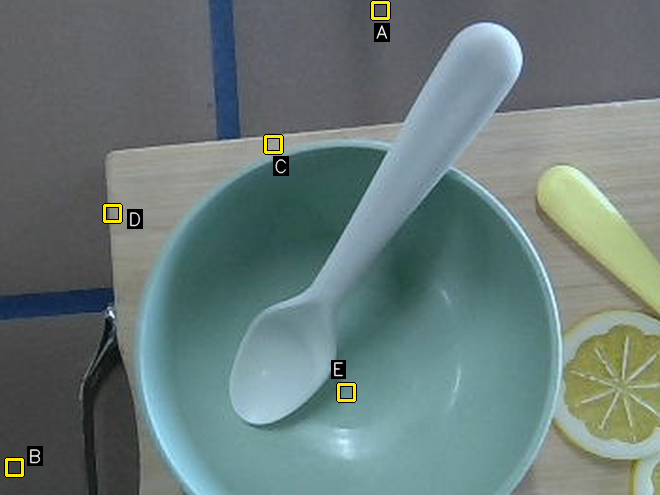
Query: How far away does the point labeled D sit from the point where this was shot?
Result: Maybe 35.6 cm.
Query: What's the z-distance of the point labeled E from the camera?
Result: It's about 32.4 cm away.
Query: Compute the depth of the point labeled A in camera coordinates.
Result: Around 38.2 cm.
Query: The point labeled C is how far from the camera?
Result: Approximately 35.9 cm.
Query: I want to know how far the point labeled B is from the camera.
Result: About 35.2 cm.
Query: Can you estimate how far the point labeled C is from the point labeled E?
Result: It's about 10.7 cm.
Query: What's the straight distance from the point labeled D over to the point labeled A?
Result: It's about 14.4 cm.
